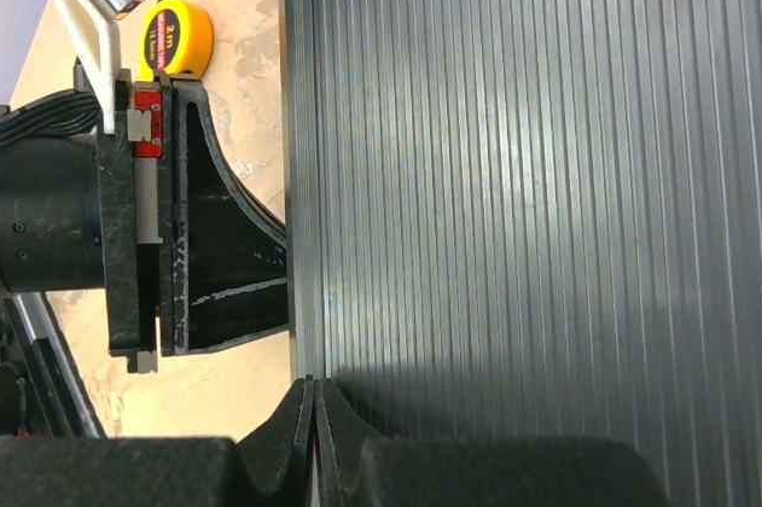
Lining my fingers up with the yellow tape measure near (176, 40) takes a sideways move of 8.7 cm to the left.
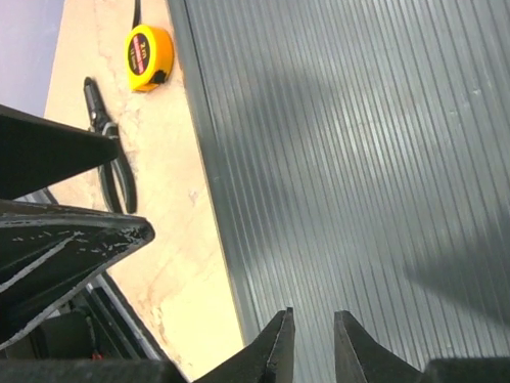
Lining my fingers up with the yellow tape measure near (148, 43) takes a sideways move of 15.6 cm to the left.
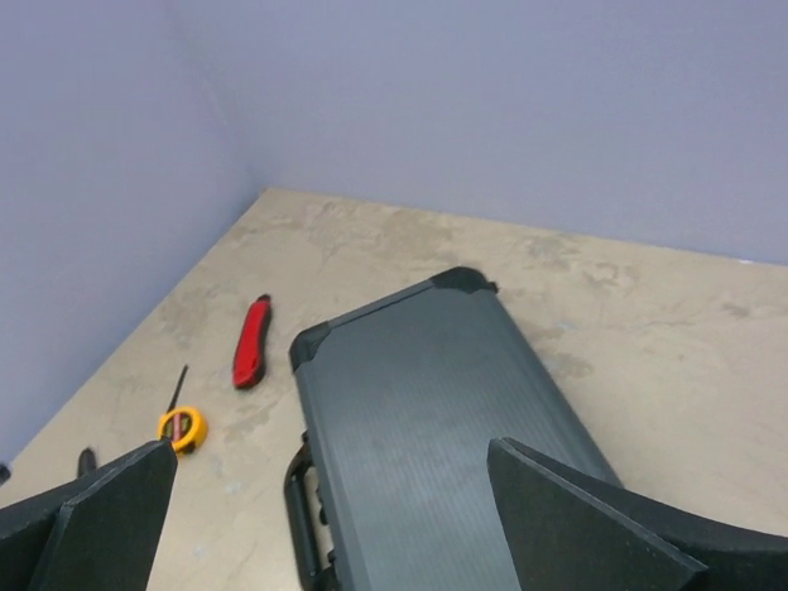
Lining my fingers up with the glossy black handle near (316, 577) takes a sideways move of 1.6 cm to the left.
